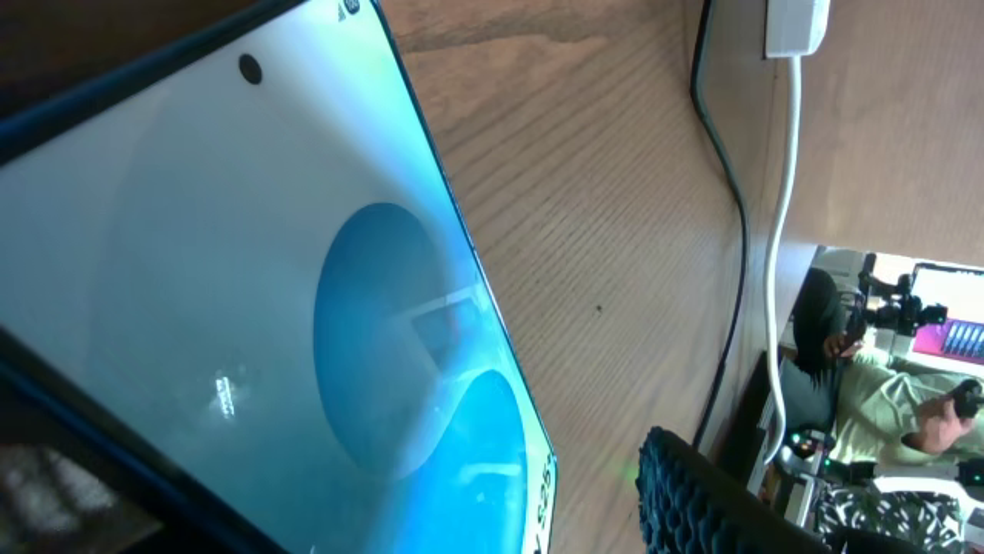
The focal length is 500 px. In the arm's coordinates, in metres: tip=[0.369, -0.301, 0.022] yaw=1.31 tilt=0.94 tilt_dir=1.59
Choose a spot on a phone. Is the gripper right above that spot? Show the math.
Phone: at (248, 302)
Where the gripper would land: (437, 429)
Error right in the image ~ -0.036 m
Error up in the image ~ 0.035 m
Image right, in the arm's axes = (cos(yaw), sin(yaw)) = (cos(1.31), sin(1.31)) = (0.258, 0.966)
Image up, in the arm's axes = (-sin(yaw), cos(yaw)) = (-0.966, 0.258)
Move = error right * image right + error up * image up = -0.036 * (0.258, 0.966) + 0.035 * (-0.966, 0.258) = (-0.043, -0.026) m
Goal = tip + move = (0.369, -0.301) + (-0.043, -0.026) = (0.326, -0.327) m
Length of the move = sqrt((-0.043)**2 + (-0.026)**2) = 0.050 m
Lined up (within 0.02 m)? 0.050 >= 0.02, so no
